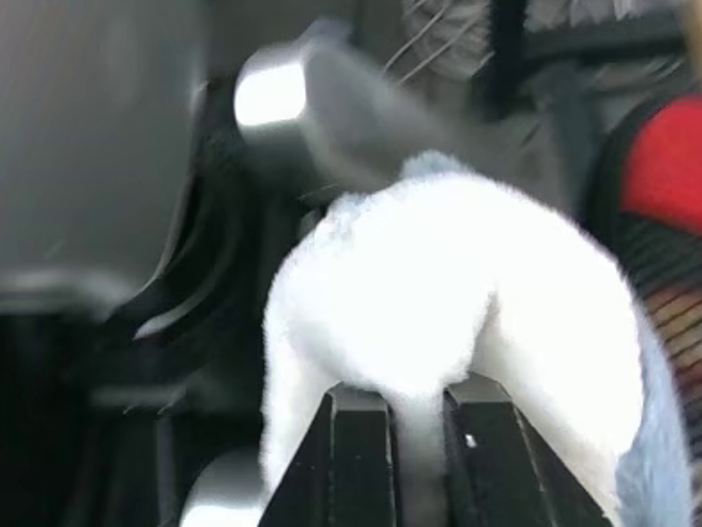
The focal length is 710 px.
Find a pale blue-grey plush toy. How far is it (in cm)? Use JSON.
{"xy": [433, 279], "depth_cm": 9.1}
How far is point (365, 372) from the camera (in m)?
0.089
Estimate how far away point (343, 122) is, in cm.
38.5
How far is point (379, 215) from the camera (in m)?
0.097
